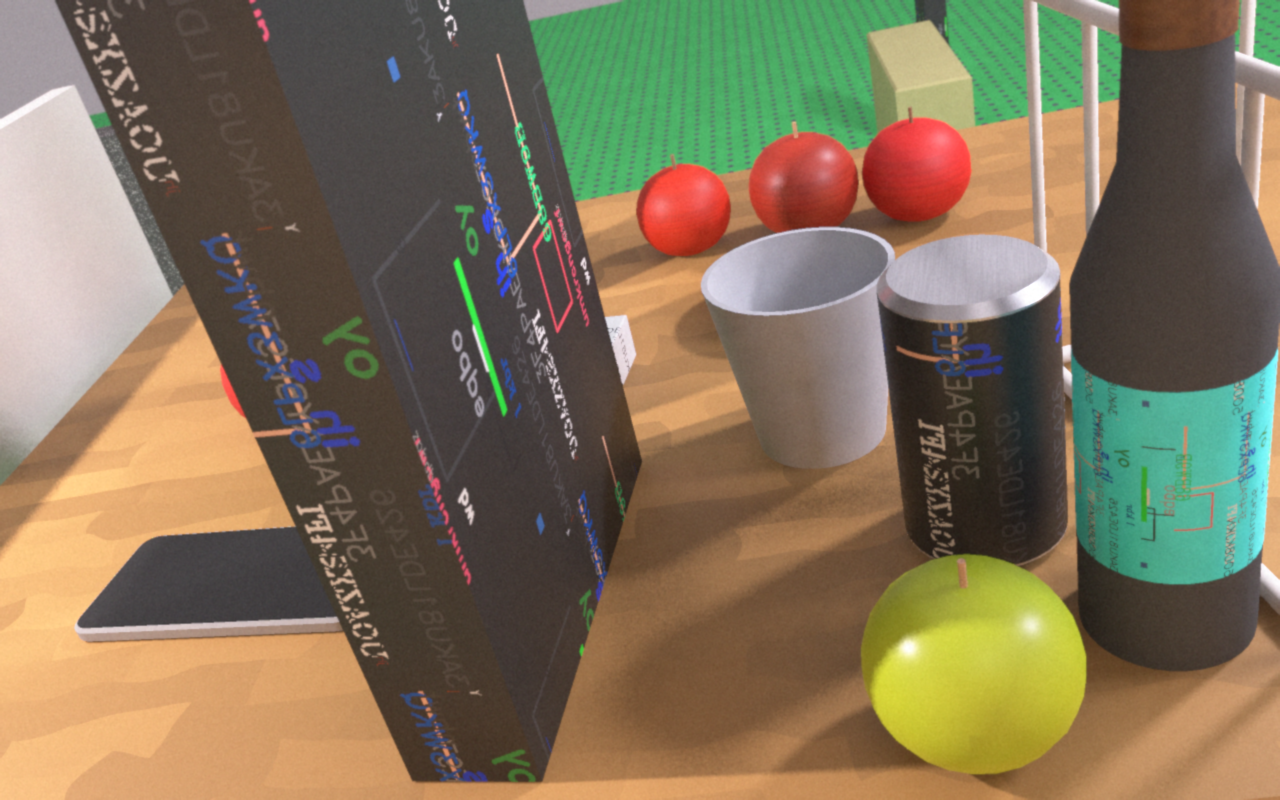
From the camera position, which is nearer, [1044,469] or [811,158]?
[1044,469]

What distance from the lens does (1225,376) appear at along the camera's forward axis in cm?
33.8

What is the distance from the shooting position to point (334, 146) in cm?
31.1

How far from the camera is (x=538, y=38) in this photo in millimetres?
4546

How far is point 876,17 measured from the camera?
3710mm

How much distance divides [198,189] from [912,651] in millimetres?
249

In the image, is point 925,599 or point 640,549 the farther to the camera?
point 640,549

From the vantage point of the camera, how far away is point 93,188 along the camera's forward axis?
92.6 centimetres

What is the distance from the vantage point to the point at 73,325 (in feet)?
2.86

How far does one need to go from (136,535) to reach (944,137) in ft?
1.77

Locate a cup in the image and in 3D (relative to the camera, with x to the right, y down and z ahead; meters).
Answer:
(806,353), at (0.073, -0.021, 0.503)

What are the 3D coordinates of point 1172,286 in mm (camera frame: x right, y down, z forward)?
(153, -33, 329)

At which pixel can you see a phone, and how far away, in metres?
(212, 589), 0.555 metres

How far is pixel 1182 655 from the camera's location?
0.39 metres

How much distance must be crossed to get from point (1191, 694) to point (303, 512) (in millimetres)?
303

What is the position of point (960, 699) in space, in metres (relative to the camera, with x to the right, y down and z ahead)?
(0.097, 0.091, 0.346)

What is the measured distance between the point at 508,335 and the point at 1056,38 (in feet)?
10.16

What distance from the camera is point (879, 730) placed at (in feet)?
1.33
